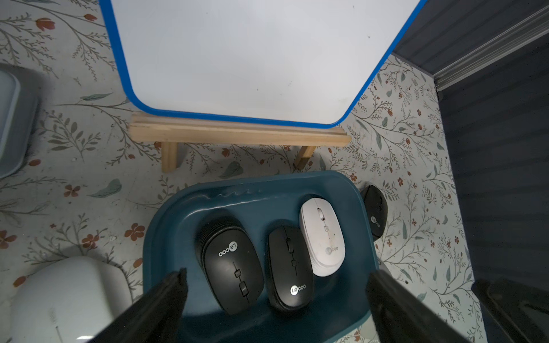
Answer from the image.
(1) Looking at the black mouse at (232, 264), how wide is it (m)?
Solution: 0.056
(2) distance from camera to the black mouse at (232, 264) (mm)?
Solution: 205
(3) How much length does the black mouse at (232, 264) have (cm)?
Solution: 9.6
